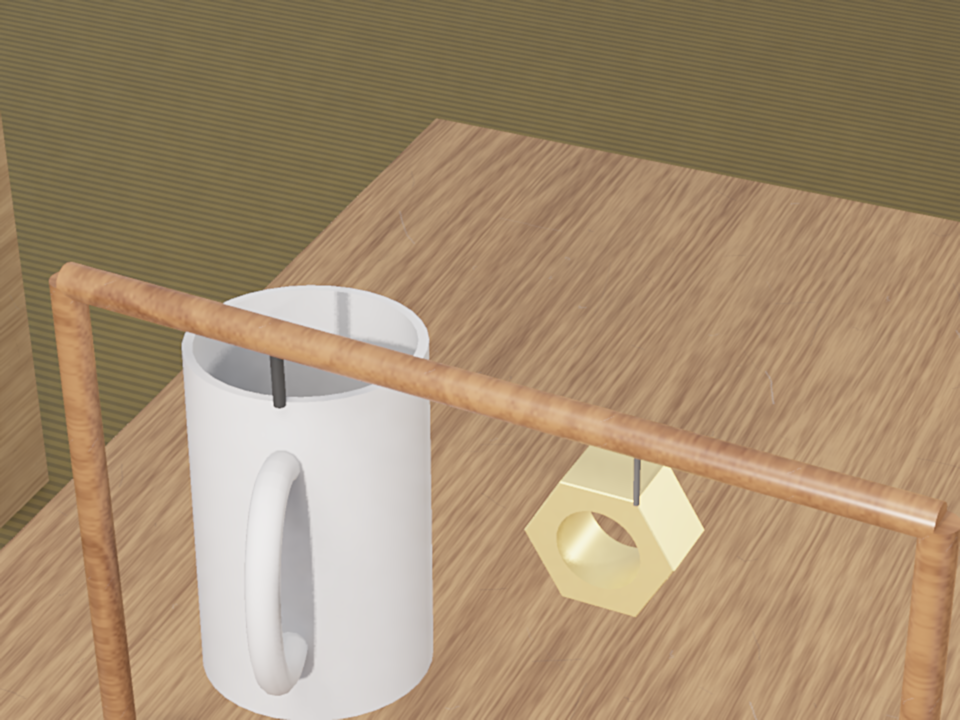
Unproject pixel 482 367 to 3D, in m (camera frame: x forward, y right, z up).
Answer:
(1.478, 0.001, -0.004)

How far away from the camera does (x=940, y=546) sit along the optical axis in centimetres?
61.7

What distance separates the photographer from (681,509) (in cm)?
67.8

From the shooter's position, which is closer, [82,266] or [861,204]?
[82,266]

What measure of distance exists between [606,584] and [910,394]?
0.793 meters

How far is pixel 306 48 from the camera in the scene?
3255 mm

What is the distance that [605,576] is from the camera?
68.8 cm

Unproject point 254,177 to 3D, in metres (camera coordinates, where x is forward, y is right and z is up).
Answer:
(2.965, -0.265, 0.215)

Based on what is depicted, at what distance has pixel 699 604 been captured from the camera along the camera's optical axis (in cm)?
128.8

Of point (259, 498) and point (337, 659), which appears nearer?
point (259, 498)

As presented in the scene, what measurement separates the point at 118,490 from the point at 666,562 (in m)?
0.753

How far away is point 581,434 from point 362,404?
0.277 ft

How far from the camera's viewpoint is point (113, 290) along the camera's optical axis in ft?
2.334

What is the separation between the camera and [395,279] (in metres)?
1.564

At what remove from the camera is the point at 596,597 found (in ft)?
2.252

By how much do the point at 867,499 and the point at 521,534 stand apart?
724 millimetres

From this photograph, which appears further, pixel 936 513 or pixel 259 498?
pixel 259 498
